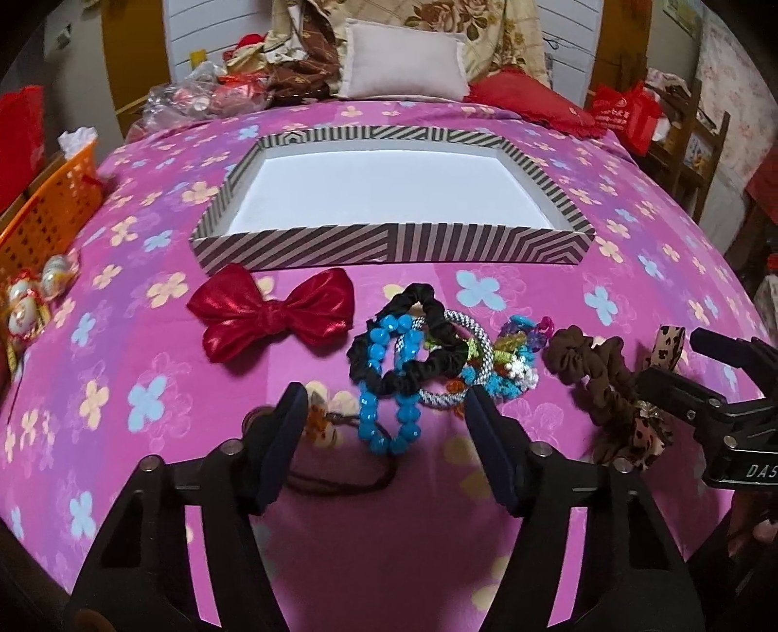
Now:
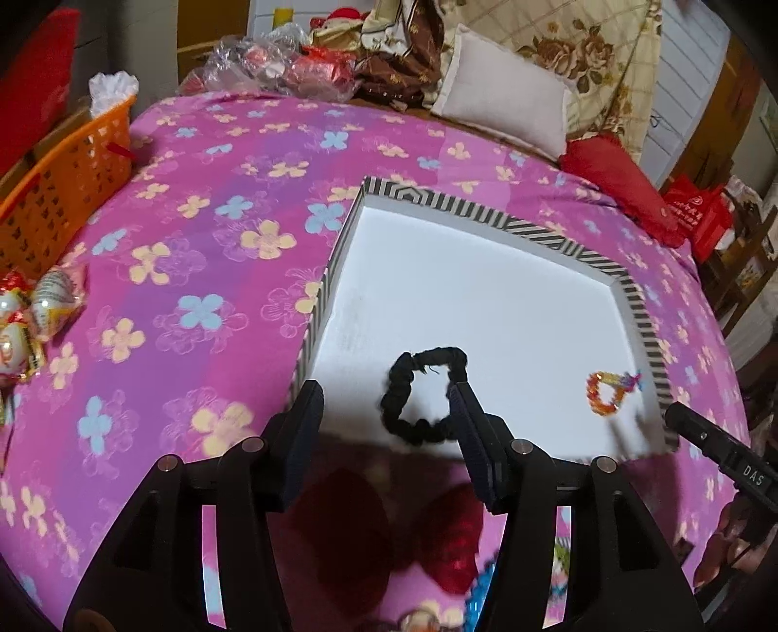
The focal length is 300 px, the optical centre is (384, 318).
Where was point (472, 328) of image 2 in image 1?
[343, 193]
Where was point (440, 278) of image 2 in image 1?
[319, 176]
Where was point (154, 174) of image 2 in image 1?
[120, 194]
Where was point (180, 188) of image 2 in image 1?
[141, 194]
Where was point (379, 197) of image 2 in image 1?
[273, 148]
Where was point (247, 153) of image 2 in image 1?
[186, 160]
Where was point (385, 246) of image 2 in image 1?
[279, 172]
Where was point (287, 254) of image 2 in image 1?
[213, 197]
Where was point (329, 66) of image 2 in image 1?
[244, 86]
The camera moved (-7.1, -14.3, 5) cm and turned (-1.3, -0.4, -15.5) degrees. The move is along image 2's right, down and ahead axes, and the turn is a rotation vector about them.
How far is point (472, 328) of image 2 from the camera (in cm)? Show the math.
Same point in image 1: (343, 193)
Lens distortion: too large to triangulate
Depth ≈ 22.3 cm
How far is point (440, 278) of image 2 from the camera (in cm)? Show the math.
Same point in image 1: (319, 176)
Lens distortion: too large to triangulate
Depth ≈ 24.5 cm
